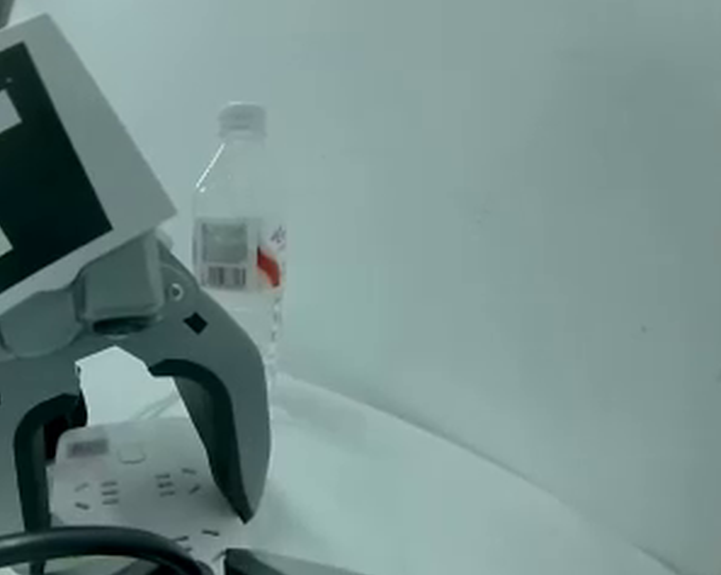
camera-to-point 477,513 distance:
0.22 m.
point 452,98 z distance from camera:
0.28 m.
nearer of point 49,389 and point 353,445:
Point 49,389.
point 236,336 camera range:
0.14 m.
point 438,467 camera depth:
0.26 m.
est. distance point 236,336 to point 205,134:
0.40 m.
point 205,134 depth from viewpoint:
0.44 m.
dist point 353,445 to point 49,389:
0.22 m.
